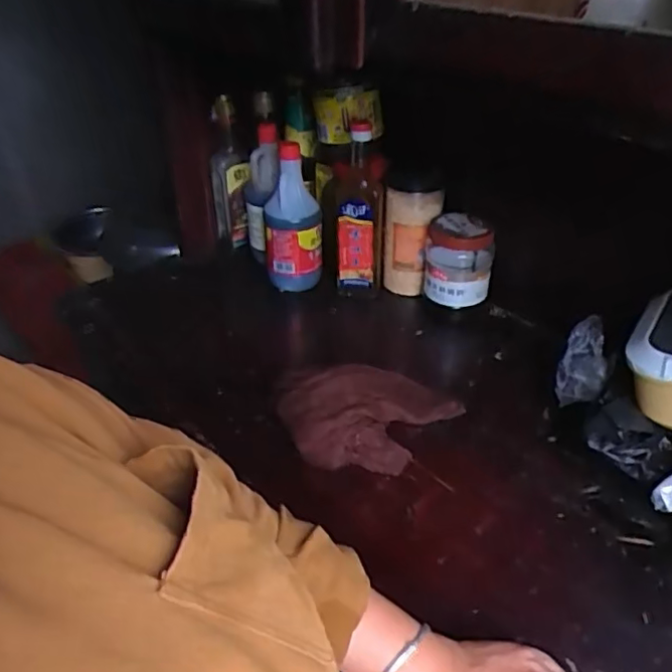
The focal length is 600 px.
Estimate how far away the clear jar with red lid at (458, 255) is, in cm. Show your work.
Edges: (457, 212), (457, 309)
Real size ≈ 14.1 cm
Size in the image = 309 - 212 = 97 px
Depth = focal length · real size / size in the image = 600 · 14.1 / 97 = 87.2 cm
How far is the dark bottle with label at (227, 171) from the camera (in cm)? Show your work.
Edges: (228, 96), (228, 242)
Real size ≈ 25.5 cm
Size in the image = 242 - 96 = 146 px
Depth = focal length · real size / size in the image = 600 · 25.5 / 146 = 104.8 cm
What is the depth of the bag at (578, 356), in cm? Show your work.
Edges: (588, 316), (588, 402)
Real size ≈ 9.4 cm
Size in the image = 402 - 316 = 86 px
Depth = focal length · real size / size in the image = 600 · 9.4 / 86 = 65.6 cm
